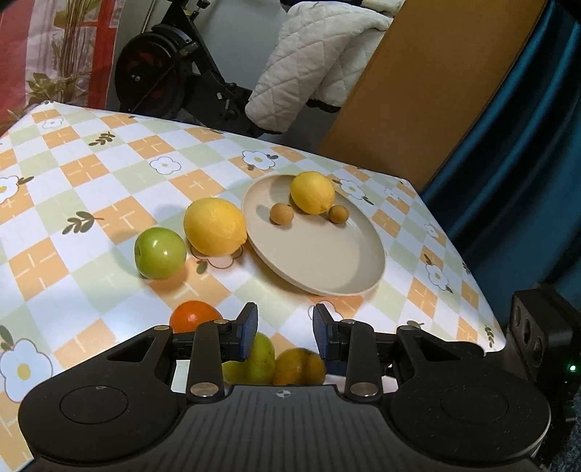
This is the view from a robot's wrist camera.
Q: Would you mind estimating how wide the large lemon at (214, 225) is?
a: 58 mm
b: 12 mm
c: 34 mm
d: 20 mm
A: a: 58 mm
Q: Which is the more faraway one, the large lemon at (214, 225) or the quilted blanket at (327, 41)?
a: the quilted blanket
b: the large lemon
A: a: the quilted blanket
